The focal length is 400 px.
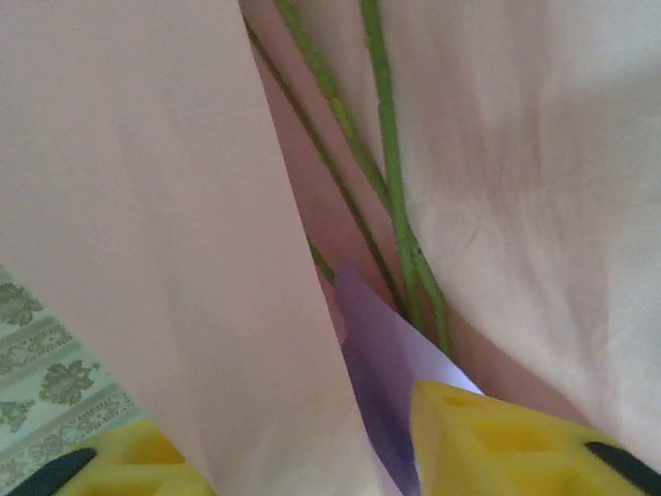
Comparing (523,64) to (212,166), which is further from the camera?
(523,64)

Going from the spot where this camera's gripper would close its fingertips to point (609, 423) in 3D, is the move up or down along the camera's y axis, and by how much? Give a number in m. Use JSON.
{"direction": "down", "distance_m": 0.022}

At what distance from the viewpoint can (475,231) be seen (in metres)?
0.135

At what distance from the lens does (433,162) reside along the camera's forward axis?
135mm

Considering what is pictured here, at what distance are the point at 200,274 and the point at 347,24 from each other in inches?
4.22

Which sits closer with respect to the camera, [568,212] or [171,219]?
[171,219]

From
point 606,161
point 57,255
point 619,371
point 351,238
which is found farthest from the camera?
point 351,238

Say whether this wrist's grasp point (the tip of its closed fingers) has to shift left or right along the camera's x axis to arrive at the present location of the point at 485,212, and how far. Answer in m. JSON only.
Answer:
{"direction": "right", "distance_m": 0.048}

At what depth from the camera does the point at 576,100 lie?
0.317 feet

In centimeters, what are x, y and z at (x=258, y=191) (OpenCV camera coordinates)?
(-1.3, -1.0, 7.1)

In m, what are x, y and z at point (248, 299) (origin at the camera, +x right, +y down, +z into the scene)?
(-0.015, 0.009, 0.072)

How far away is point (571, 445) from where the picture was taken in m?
0.062

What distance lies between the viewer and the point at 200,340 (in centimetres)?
6.7

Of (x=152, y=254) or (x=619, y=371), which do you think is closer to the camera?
(x=152, y=254)

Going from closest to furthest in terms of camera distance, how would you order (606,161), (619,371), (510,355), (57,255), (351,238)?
1. (57,255)
2. (606,161)
3. (619,371)
4. (510,355)
5. (351,238)

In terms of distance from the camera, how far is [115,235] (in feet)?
0.192

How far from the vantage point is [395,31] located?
0.123 meters

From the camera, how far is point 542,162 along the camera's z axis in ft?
0.359

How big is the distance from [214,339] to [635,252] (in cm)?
10.4

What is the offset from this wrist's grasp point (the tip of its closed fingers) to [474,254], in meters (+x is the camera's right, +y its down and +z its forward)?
(0.048, -0.033, 0.046)

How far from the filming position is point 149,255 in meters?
0.061

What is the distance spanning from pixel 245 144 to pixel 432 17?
0.077 metres

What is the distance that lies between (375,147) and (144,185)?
10.4 centimetres

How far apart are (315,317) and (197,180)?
35 millimetres

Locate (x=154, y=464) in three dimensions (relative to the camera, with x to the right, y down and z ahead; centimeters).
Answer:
(-2.9, 3.5, 6.4)

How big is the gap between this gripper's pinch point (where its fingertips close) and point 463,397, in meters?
0.028
